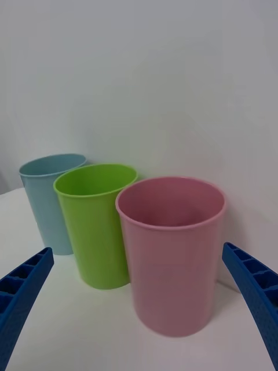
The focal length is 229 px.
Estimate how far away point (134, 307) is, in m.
0.425
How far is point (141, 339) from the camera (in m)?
0.372
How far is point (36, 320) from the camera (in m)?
0.417
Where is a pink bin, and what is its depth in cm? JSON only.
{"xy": [173, 255], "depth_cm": 29.6}
